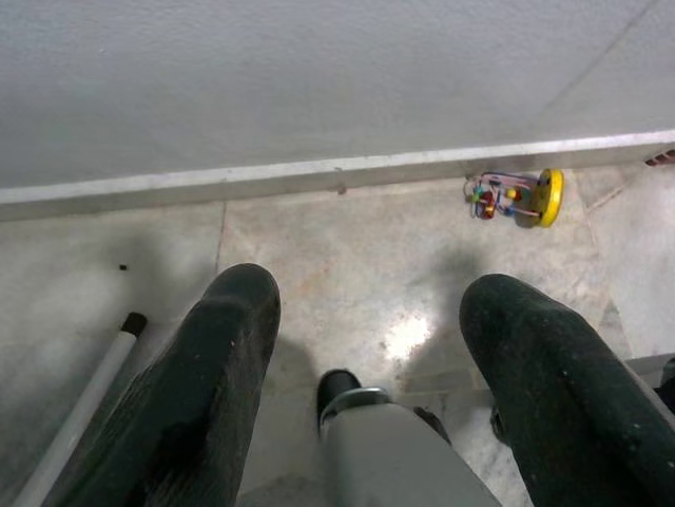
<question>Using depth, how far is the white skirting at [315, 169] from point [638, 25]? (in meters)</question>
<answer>0.365 meters</answer>
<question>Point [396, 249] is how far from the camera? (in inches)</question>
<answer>25.7 inches</answer>
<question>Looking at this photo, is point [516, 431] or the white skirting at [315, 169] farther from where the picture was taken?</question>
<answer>the white skirting at [315, 169]</answer>
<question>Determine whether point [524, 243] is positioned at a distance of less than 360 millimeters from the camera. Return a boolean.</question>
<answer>false</answer>
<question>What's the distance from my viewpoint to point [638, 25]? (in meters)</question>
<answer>0.345 meters</answer>
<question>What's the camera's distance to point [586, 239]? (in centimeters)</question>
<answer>67.5 centimeters</answer>
